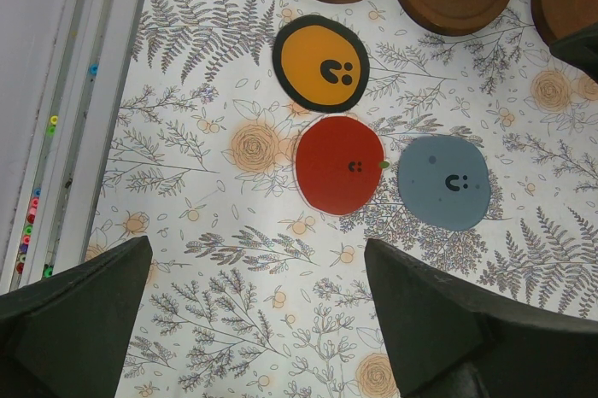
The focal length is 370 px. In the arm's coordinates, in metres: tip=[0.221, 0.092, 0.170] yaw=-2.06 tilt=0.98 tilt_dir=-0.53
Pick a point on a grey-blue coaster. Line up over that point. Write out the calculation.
Grey-blue coaster: at (444, 186)
Spot straight below the gripper: (247, 243)
Offset right in the picture ≈ 0.174 m
Offset up in the picture ≈ 0.050 m
Picture right, in the arm's axes = (cos(yaw), sin(yaw)) = (cos(-2.06), sin(-2.06)) = (-0.470, -0.883)
Picture up, in the arm's axes = (-sin(yaw), cos(yaw)) = (0.883, -0.470)
Move = offset right * picture right + offset up * picture up = 0.174 * (-0.470, -0.883) + 0.050 * (0.883, -0.470) = (-0.038, -0.177) m
New position = tip + move = (0.221, 0.092) + (-0.038, -0.177) = (0.183, -0.085) m
Length of the move = sqrt((-0.038)^2 + (-0.177)^2) = 0.181 m
Lined up already (within 0.02 m)? 0.181 >= 0.02, so no
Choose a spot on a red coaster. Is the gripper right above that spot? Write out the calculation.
Red coaster: at (341, 156)
Spot straight below the gripper: (247, 243)
Offset right in the picture ≈ 0.080 m
Offset up in the picture ≈ 0.075 m
Picture right, in the arm's axes = (cos(yaw), sin(yaw)) = (cos(-2.06), sin(-2.06)) = (-0.470, -0.883)
Picture up, in the arm's axes = (-sin(yaw), cos(yaw)) = (0.883, -0.470)
Move = offset right * picture right + offset up * picture up = 0.080 * (-0.470, -0.883) + 0.075 * (0.883, -0.470) = (0.029, -0.106) m
New position = tip + move = (0.221, 0.092) + (0.029, -0.106) = (0.250, -0.014) m
Length of the move = sqrt(0.029^2 + (-0.106)^2) = 0.110 m
Lined up (within 0.02 m)? 0.110 >= 0.02, so no
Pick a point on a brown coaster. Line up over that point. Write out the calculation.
Brown coaster: at (452, 14)
Spot straight below the gripper: (247, 243)
Offset right in the picture ≈ 0.181 m
Offset up in the picture ≈ 0.203 m
Picture right, in the arm's axes = (cos(yaw), sin(yaw)) = (cos(-2.06), sin(-2.06)) = (-0.470, -0.883)
Picture up, in the arm's axes = (-sin(yaw), cos(yaw)) = (0.883, -0.470)
Move = offset right * picture right + offset up * picture up = 0.181 * (-0.470, -0.883) + 0.203 * (0.883, -0.470) = (0.094, -0.255) m
New position = tip + move = (0.221, 0.092) + (0.094, -0.255) = (0.315, -0.163) m
Length of the move = sqrt(0.094^2 + (-0.255)^2) = 0.272 m
Lined up already (within 0.02 m)? 0.272 >= 0.02, so no
